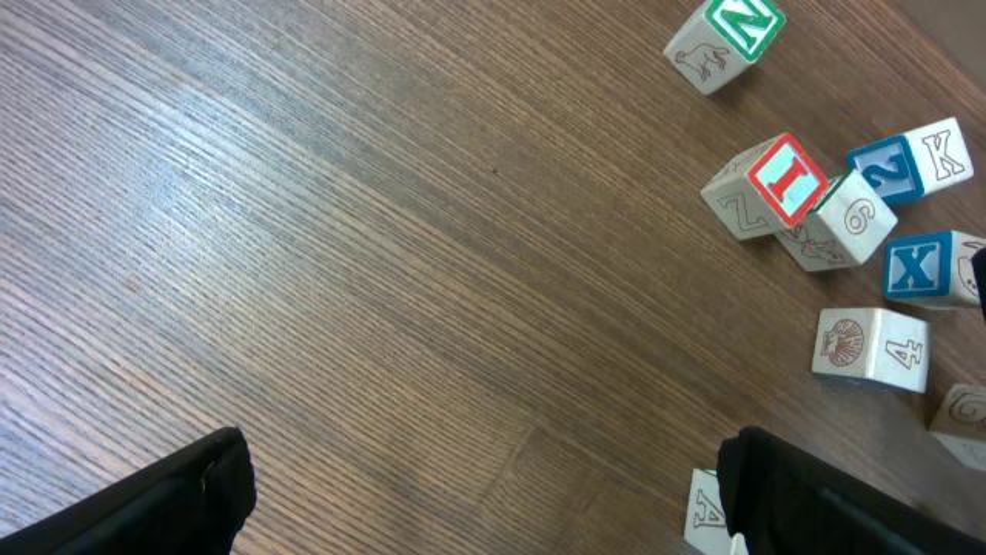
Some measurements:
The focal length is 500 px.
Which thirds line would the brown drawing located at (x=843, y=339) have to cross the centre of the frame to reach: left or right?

left

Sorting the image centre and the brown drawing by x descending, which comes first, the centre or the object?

the object

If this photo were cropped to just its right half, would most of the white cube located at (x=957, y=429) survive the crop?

yes

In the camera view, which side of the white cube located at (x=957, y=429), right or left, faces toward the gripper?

left

